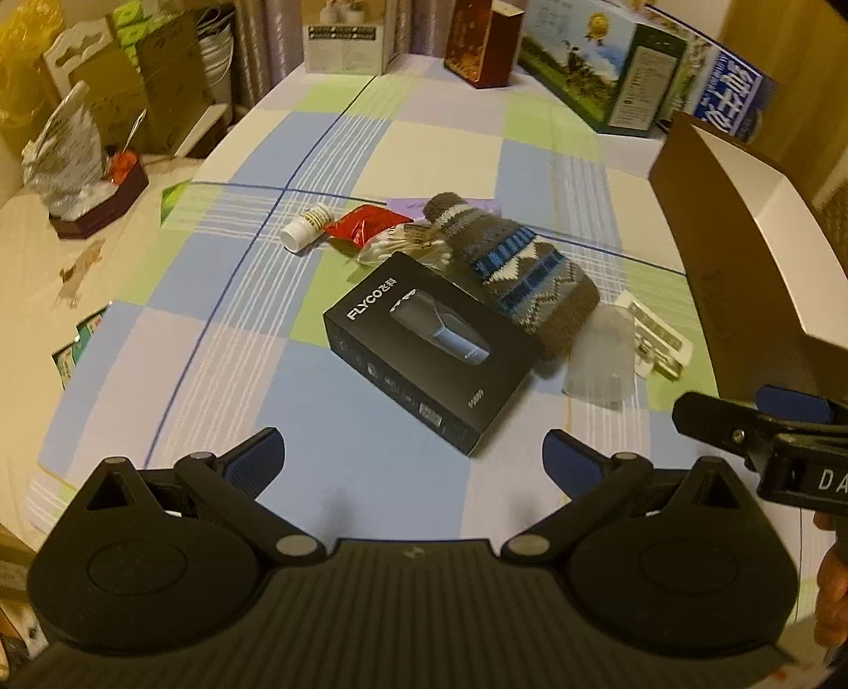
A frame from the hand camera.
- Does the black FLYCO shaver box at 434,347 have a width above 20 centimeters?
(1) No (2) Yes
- (1)
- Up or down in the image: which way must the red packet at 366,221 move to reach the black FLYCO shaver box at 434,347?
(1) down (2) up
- (1)
